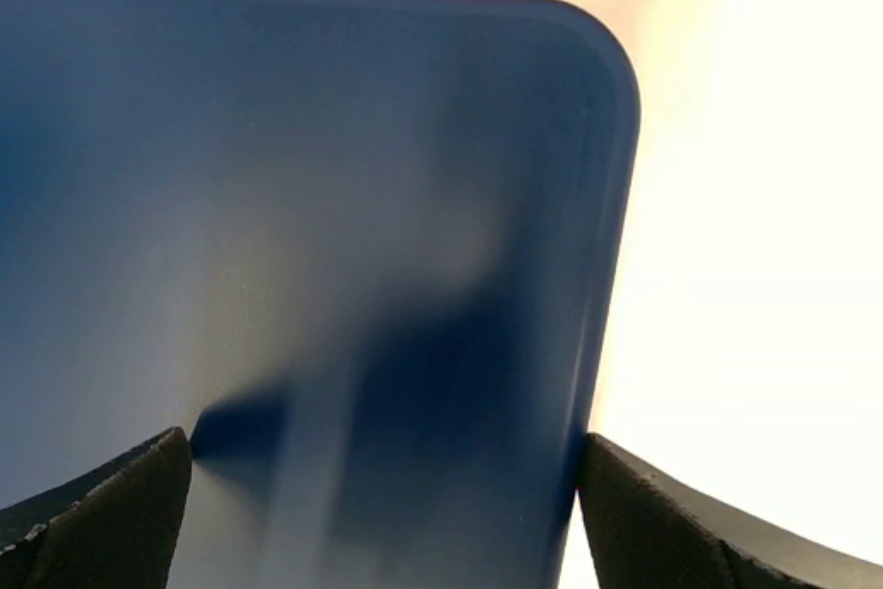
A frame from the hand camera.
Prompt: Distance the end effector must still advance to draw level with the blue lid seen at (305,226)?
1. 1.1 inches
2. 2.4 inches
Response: 1

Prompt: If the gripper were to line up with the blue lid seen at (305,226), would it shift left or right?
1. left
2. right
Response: 1

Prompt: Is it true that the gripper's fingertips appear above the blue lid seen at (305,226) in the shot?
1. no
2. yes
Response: 1

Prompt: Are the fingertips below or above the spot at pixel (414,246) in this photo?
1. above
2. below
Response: 2

